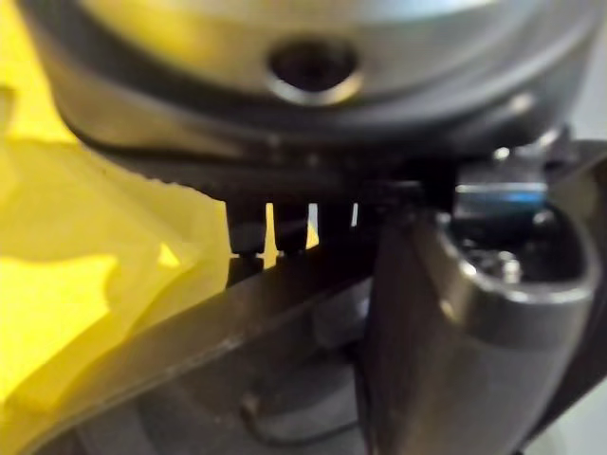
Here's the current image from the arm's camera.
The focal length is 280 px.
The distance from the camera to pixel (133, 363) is three inches.
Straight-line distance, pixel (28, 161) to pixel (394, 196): five inches.
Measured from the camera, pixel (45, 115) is five inches away.
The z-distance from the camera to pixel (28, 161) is four inches.
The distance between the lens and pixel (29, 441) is three inches.
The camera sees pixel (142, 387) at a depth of three inches.
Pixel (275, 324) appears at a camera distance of three inches.
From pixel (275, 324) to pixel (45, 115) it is five inches.
